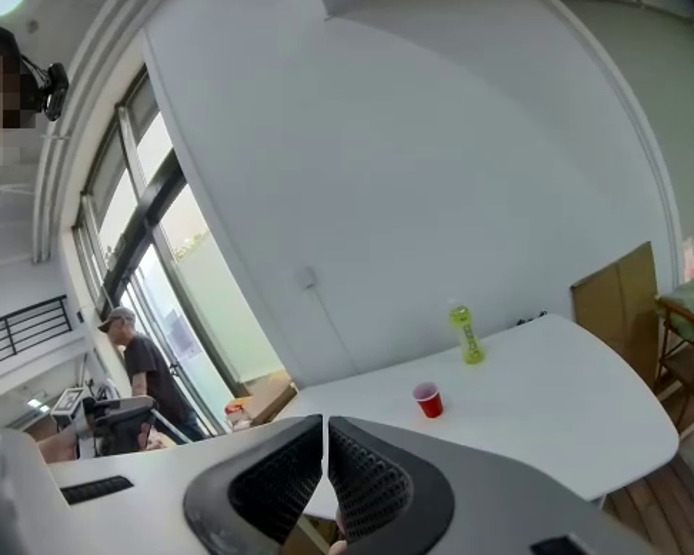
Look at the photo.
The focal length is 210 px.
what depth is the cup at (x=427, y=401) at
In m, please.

0.454

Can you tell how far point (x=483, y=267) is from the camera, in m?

0.802

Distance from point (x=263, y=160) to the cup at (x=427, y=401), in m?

1.159

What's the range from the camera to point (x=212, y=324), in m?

1.646

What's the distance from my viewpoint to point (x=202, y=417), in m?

1.883

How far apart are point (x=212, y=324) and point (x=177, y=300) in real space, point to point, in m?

0.403

